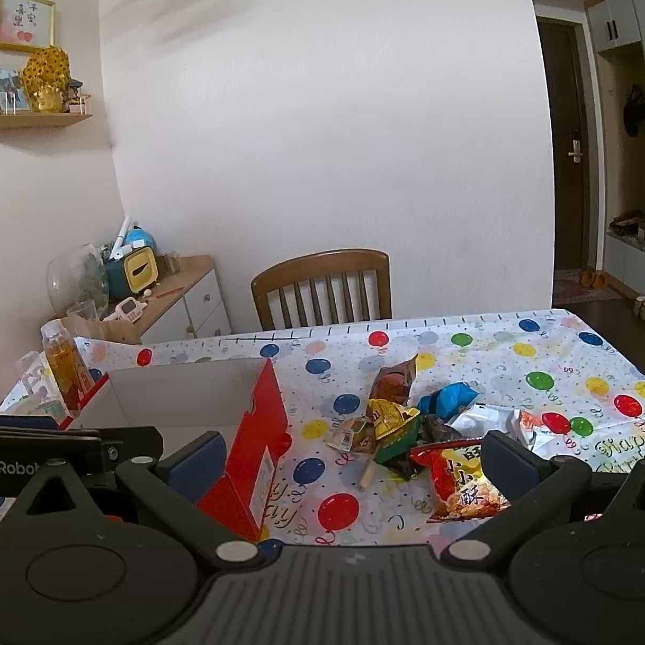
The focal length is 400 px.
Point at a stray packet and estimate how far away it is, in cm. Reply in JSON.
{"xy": [391, 384], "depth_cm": 48.1}
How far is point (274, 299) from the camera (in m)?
1.23
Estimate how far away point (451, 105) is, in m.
1.11
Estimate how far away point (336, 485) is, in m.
0.42
